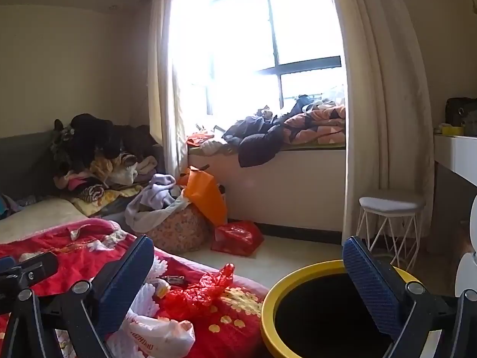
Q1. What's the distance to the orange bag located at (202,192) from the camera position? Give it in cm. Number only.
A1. 160.2

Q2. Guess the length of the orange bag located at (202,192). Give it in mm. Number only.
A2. 396

